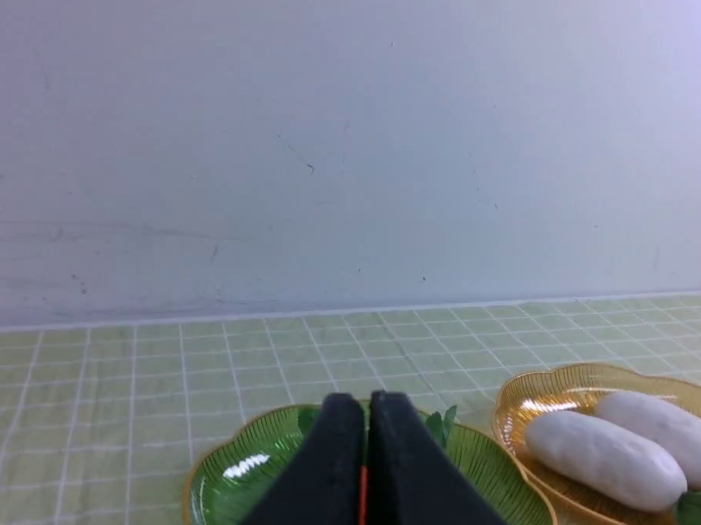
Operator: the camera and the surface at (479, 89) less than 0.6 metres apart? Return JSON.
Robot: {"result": false}
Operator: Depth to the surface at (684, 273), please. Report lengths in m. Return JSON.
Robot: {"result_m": 0.990}
